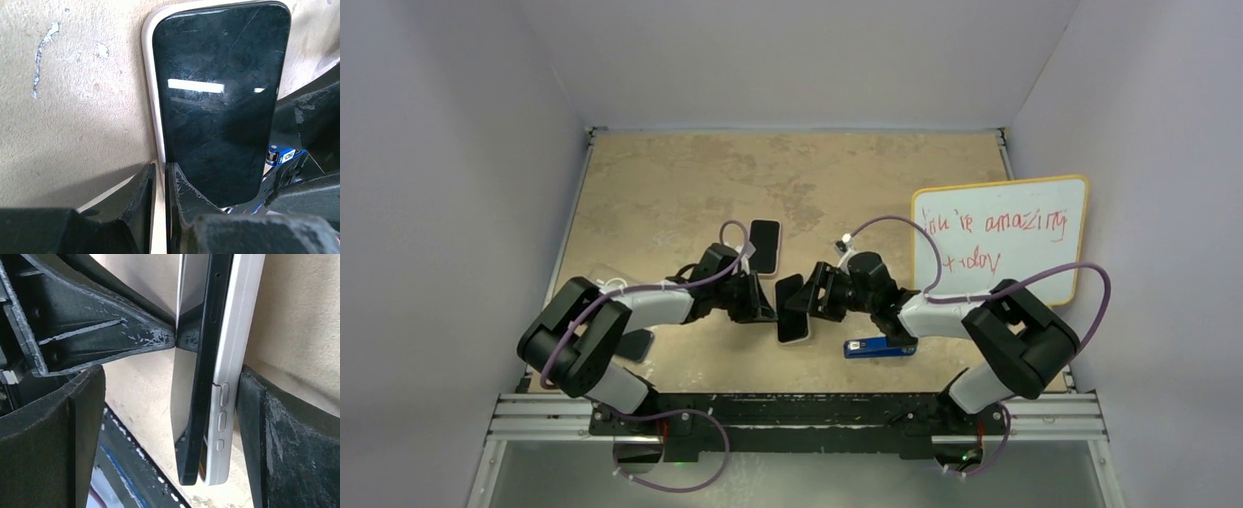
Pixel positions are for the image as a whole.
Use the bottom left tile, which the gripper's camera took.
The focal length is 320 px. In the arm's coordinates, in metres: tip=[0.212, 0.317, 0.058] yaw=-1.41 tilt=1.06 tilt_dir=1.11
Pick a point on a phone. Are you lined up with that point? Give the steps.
Phone: at (208, 266)
Where the gripper would land, going straight down: (184, 364)
Offset right in the picture: about 0.020 m
Offset up in the picture: about 0.049 m
Picture right, in the arm's axes = (cos(yaw), sin(yaw)) = (cos(-1.41), sin(-1.41)) = (0.160, -0.987)
Picture up, in the arm's axes = (-sin(yaw), cos(yaw)) = (0.987, 0.160)
Move = offset right * picture right + offset up * picture up = 0.020 * (0.160, -0.987) + 0.049 * (0.987, 0.160) = (0.052, -0.012) m
Goal = tip + move = (0.212, 0.317) + (0.052, -0.012) = (0.264, 0.305) m
Distance to move = sqrt(0.052^2 + (-0.012)^2) = 0.053 m
Lined up (within 0.02 m)? 0.053 >= 0.02, so no
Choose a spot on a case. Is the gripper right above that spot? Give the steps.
Case: at (245, 266)
Where the gripper would land, going straight down: (184, 364)
Offset right in the picture: about 0.029 m
Offset up in the picture: about 0.050 m
Picture right, in the arm's axes = (cos(yaw), sin(yaw)) = (cos(-1.41), sin(-1.41)) = (0.160, -0.987)
Picture up, in the arm's axes = (-sin(yaw), cos(yaw)) = (0.987, 0.160)
Move = offset right * picture right + offset up * picture up = 0.029 * (0.160, -0.987) + 0.050 * (0.987, 0.160) = (0.054, -0.021) m
Goal = tip + move = (0.212, 0.317) + (0.054, -0.021) = (0.266, 0.296) m
Distance to move = sqrt(0.054^2 + (-0.021)^2) = 0.058 m
Lined up (within 0.02 m)? 0.058 >= 0.02, so no
